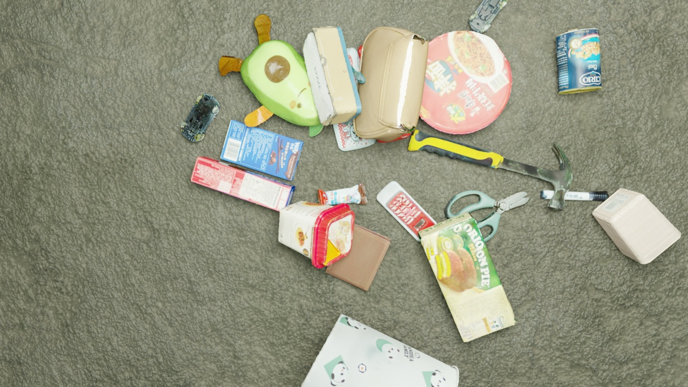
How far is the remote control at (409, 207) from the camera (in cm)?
101.6
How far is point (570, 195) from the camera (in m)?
0.977
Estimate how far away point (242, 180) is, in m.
0.992
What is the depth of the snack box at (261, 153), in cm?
102.4
